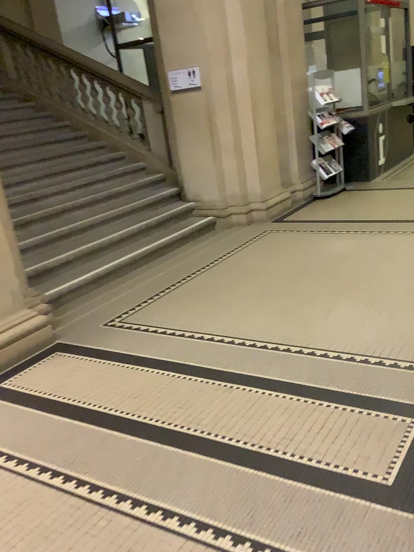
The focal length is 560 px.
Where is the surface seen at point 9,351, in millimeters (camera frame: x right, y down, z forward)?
(-1323, 503, 3779)

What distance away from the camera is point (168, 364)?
11.5 ft

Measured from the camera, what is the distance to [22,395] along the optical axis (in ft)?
10.9

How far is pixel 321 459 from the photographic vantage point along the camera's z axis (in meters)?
2.38

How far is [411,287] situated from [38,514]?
2910 mm

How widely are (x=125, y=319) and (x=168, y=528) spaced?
2.32m

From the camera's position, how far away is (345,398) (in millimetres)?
2802

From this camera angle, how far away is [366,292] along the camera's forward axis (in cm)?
406

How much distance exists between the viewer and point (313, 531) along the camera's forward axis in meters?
2.00

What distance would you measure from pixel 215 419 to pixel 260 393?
322mm

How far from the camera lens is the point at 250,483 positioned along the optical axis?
230 cm

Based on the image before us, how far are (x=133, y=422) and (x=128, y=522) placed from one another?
74 centimetres

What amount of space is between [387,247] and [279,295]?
126cm

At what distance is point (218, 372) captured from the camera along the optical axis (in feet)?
10.8

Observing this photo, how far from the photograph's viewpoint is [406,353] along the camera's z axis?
3145 mm

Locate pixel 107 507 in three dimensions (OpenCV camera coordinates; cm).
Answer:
(-41, 95, 230)

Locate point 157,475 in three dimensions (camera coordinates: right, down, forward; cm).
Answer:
(-22, 87, 244)

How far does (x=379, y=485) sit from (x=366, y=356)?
43.2 inches
